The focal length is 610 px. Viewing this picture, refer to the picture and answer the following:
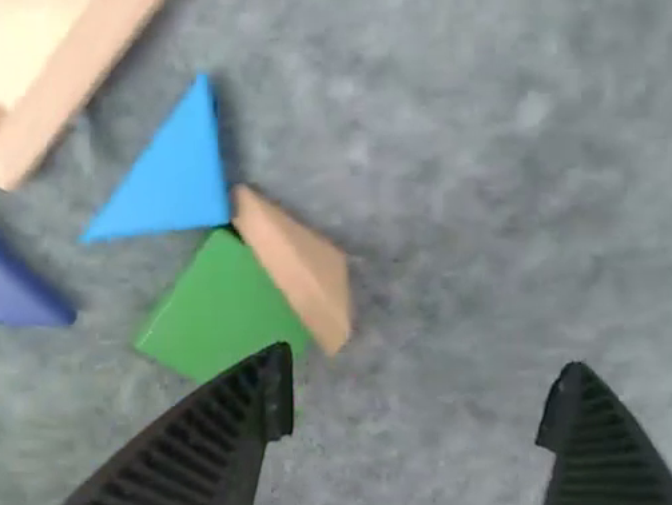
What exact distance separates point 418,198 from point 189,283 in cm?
6.5

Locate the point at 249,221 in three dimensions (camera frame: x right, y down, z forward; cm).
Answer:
(-2.2, -0.8, 15.1)

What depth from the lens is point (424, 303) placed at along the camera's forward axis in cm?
17.5

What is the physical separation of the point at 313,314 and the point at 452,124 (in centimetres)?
6.3

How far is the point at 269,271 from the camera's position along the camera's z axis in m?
0.149

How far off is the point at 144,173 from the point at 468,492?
0.142 metres

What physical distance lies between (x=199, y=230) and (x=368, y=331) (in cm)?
5.6

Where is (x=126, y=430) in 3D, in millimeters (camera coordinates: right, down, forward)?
(-57, 48, 163)

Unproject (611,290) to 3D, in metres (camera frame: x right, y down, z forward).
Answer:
(0.084, 0.012, 0.188)

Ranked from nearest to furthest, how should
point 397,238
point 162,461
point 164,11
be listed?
point 162,461, point 164,11, point 397,238

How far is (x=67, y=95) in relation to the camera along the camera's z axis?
13.2 cm

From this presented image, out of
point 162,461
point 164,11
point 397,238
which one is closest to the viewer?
point 162,461

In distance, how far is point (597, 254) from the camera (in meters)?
0.184

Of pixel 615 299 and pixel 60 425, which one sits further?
pixel 615 299

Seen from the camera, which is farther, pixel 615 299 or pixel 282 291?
pixel 615 299

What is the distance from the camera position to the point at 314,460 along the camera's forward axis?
18.0 cm

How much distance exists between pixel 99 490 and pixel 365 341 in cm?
9.9

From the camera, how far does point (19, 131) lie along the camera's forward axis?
5.32 inches

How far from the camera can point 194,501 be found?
0.087 meters

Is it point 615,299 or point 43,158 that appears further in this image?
point 615,299

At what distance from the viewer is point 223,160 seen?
151 millimetres

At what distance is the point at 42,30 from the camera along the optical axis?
0.132 m

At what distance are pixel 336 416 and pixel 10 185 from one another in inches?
4.17
